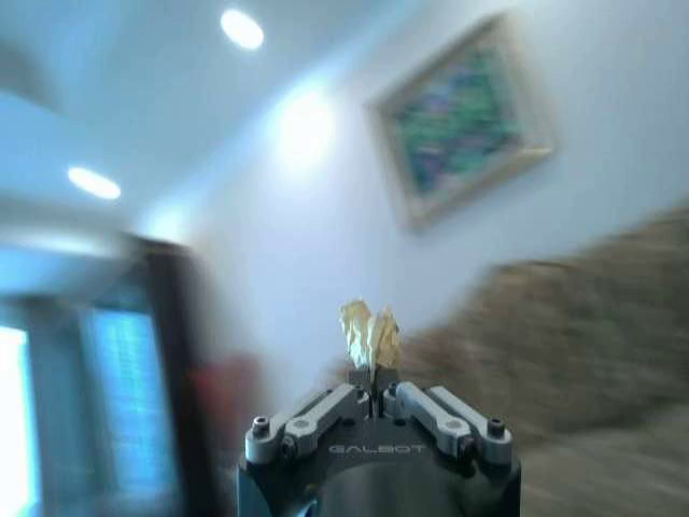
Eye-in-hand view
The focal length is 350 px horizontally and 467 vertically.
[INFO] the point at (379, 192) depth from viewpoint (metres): 2.15
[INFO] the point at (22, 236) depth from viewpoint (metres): 2.62
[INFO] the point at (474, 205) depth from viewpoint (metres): 1.91
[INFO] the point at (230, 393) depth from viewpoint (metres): 2.42
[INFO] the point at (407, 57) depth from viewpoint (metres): 2.11
